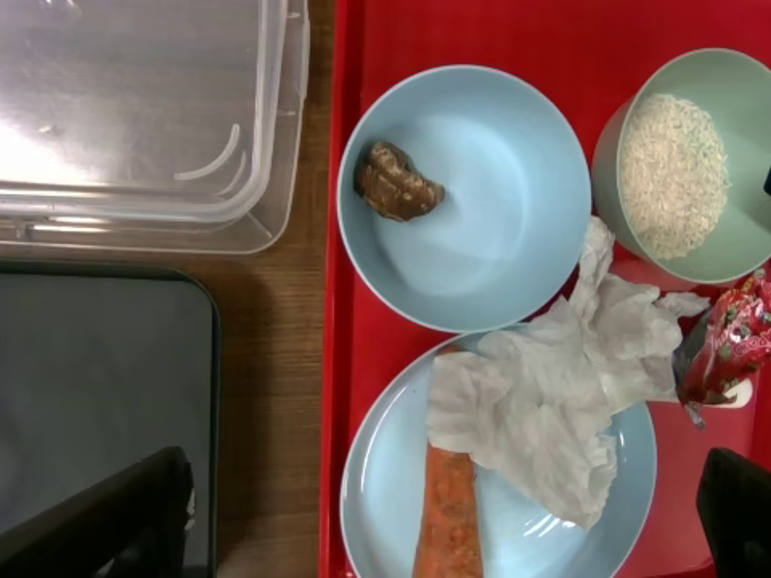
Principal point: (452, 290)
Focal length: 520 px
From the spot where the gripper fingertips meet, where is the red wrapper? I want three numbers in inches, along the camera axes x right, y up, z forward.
(7.8, 0.2, 9.4)

